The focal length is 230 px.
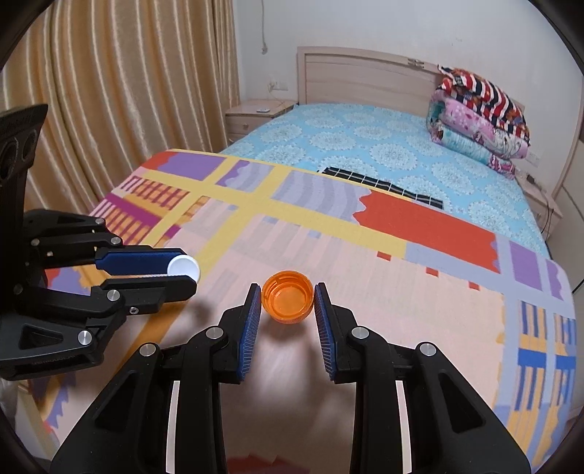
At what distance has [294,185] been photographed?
270mm

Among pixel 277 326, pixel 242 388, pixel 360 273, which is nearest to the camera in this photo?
pixel 242 388

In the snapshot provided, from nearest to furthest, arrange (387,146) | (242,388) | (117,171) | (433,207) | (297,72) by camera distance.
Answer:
(242,388), (433,207), (387,146), (117,171), (297,72)

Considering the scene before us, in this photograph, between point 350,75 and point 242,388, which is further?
point 350,75

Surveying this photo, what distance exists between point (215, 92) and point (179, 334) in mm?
1793

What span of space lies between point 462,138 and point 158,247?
1.402m

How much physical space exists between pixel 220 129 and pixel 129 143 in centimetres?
79.5

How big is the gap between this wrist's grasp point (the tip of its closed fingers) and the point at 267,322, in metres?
0.047

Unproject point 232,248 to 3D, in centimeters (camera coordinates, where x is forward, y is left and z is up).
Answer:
(21.2, 5.7, -1.1)

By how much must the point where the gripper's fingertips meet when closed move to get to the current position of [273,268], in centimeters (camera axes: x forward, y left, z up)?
(6.5, 1.7, 0.9)

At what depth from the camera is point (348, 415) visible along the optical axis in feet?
0.365

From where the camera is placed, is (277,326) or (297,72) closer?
(277,326)

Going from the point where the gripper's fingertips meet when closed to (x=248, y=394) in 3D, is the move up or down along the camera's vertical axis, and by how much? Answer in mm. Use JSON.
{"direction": "down", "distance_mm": 72}

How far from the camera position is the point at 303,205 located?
24.5cm

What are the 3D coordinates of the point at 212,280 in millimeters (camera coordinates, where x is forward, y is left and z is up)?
(190, 71, -39)

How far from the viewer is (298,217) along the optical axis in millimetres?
234

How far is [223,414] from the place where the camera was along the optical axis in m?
0.115

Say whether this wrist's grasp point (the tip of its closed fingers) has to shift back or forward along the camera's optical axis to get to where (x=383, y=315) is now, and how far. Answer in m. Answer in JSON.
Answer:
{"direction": "forward", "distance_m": 0.028}

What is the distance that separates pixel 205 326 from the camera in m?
0.161

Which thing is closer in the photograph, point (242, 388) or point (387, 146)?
point (242, 388)

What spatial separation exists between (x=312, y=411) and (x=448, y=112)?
136.8cm

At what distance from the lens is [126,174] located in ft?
3.528

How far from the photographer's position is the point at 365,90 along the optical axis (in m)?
1.345

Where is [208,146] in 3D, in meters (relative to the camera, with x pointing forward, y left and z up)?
(1.662, 0.685, 0.762)

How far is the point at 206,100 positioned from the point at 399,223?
1.789 m

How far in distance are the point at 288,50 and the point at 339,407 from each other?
2.048 metres

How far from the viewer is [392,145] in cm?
93.5
